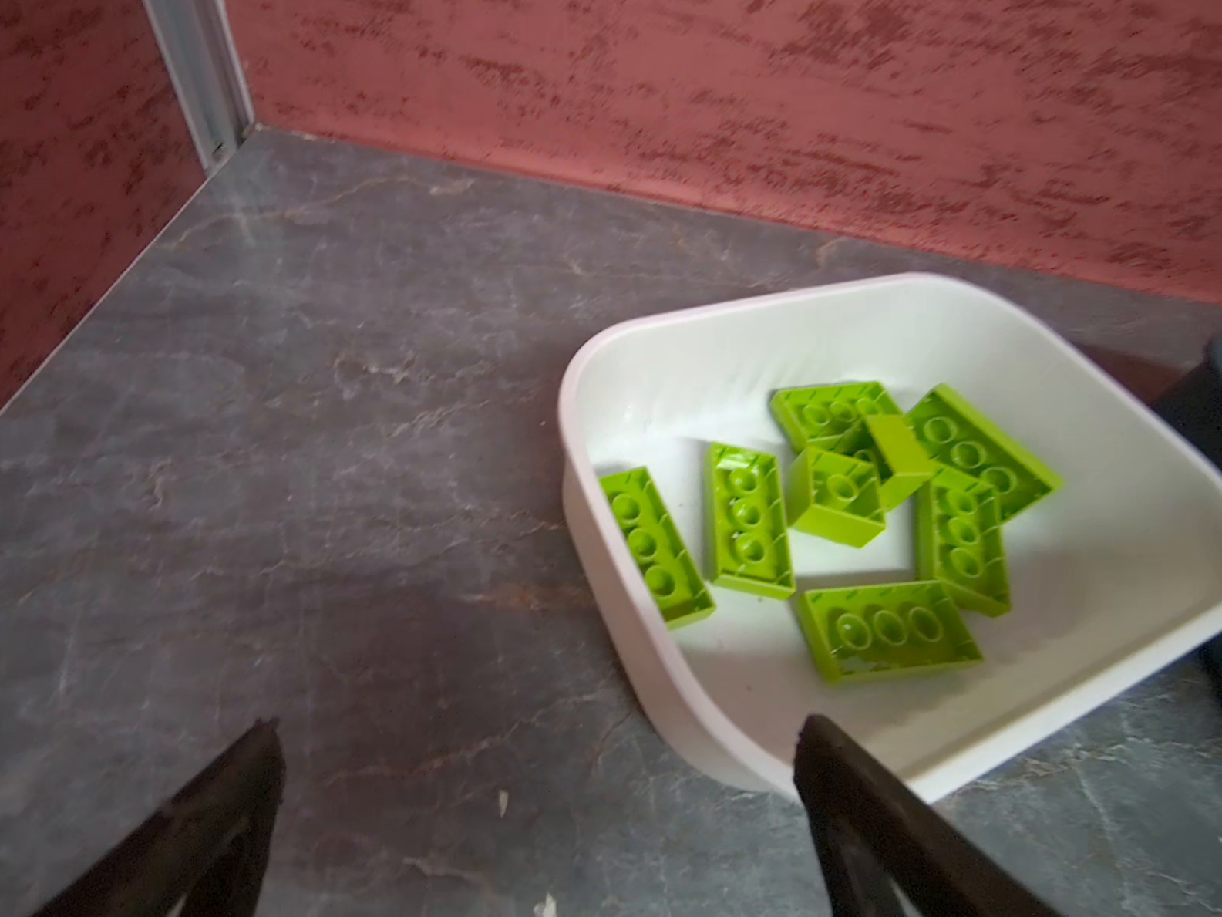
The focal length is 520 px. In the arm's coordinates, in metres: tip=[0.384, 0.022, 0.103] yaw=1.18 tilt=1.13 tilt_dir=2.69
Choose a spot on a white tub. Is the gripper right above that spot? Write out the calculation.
White tub: pixel (1139, 558)
Where the gripper would land: (501, 812)
Error right in the picture ≈ 0.256 m
Error up in the picture ≈ 0.077 m
Picture right, in the arm's axes = (cos(yaw), sin(yaw)) = (cos(1.18), sin(1.18)) = (0.381, 0.925)
Picture up, in the arm's axes = (-sin(yaw), cos(yaw)) = (-0.925, 0.381)
Move = error right × picture right + error up × picture up = 0.256 × (0.381, 0.925) + 0.077 × (-0.925, 0.381) = (0.026, 0.266) m
Goal = tip + move = (0.384, 0.022) + (0.026, 0.266) = (0.410, 0.288) m
Length of the move = √(0.026² + 0.266²) = 0.267 m
Lined up (within 0.02 m)? 0.267 ≥ 0.02, so no
